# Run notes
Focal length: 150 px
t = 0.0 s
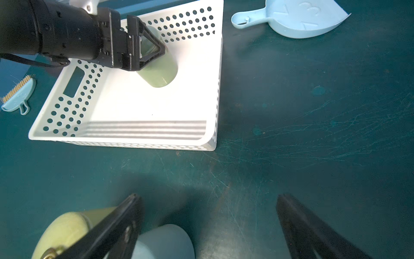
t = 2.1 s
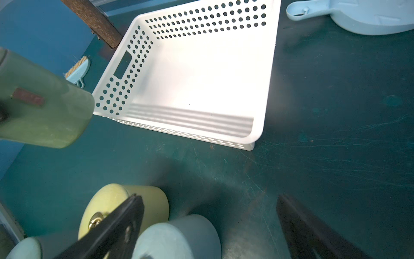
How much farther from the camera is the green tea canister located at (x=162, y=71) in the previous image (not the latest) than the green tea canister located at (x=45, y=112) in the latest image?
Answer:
5.7 inches
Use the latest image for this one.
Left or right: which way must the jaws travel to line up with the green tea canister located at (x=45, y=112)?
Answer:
Left
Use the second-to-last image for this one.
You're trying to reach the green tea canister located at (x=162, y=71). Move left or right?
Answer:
Left
